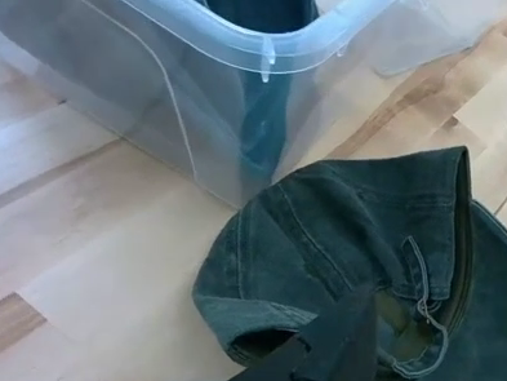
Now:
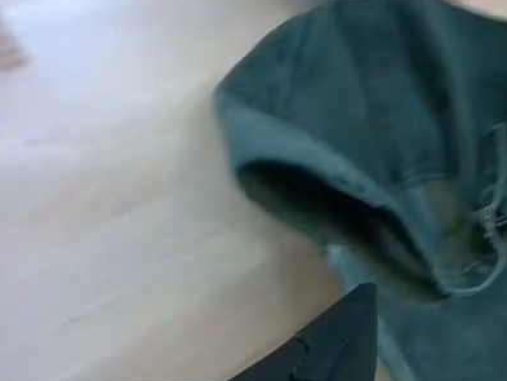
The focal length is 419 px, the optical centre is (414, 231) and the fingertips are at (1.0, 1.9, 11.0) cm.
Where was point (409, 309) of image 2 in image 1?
out of view
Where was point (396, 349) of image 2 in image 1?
out of view
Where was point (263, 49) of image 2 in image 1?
[217, 249]
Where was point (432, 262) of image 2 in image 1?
[392, 358]
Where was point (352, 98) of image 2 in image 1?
[292, 257]
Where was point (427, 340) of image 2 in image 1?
out of view
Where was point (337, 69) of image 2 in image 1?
[274, 240]
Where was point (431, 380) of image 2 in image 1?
out of view
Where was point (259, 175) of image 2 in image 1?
[244, 346]
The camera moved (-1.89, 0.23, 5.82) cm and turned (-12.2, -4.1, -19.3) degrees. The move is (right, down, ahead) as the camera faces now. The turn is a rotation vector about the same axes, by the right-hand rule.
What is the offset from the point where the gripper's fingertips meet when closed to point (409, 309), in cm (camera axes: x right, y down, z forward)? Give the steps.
In image 1: out of view, so can't triangulate
Depth by eye ≈ 17.3 cm
Right of the camera = (x - centre x) × depth / focal length = (409 - 414) × 17.3 / 419 = -0.2 cm
Down from the camera = (y - centre y) × depth / focal length = (309 - 231) × 17.3 / 419 = 3.2 cm
From the fingertips = (right, down, depth) - fingertips = (-0.2, 3.2, 17.3) - (1.0, 1.9, 11.0) = (-1.2, 1.3, 6.3) cm
Between the fingers? no
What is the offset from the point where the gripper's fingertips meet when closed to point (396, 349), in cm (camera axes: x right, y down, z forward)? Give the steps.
In image 1: out of view, so can't triangulate
Depth by eye ≈ 14.8 cm
Right of the camera = (x - centre x) × depth / focal length = (396 - 414) × 14.8 / 419 = -0.6 cm
Down from the camera = (y - centre y) × depth / focal length = (349 - 231) × 14.8 / 419 = 4.2 cm
From the fingertips = (right, down, depth) - fingertips = (-0.6, 4.2, 14.8) - (1.0, 1.9, 11.0) = (-1.6, 2.3, 3.8) cm
Between the fingers? no
